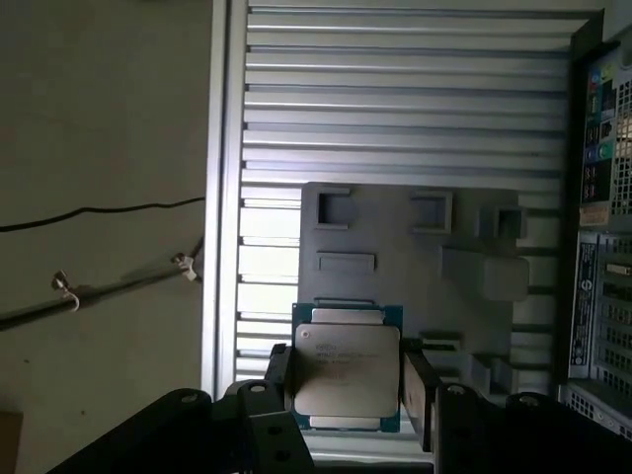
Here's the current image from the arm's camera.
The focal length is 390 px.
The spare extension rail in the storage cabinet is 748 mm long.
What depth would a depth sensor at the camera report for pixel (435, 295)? about 39.4 centimetres
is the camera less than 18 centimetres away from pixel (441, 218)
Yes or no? no
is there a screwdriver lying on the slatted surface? No, there's no screwdriver on the slatted surface.
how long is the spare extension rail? The spare extension rail is 748 mm long.
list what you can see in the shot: CPU, black gripper fingers, grey fixture plate, slatted metal table, computer chassis, black cables
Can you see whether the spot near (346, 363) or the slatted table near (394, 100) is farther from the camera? the slatted table
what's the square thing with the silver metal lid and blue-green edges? It's a CPU.
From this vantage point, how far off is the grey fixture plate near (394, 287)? about 39.6 centimetres
